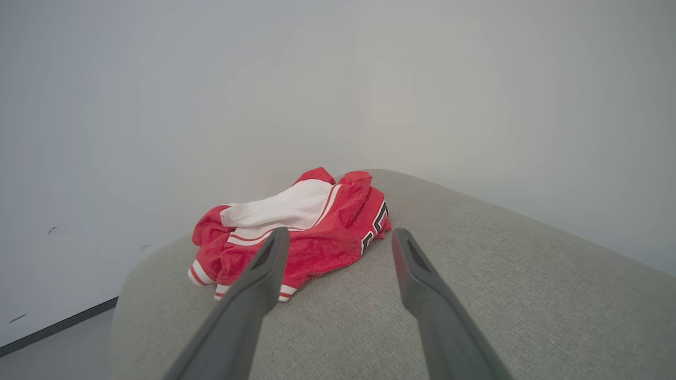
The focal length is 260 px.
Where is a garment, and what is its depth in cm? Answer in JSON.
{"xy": [331, 212], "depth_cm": 30.9}
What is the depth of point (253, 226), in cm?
31.4
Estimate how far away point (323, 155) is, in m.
0.878
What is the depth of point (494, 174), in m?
0.526
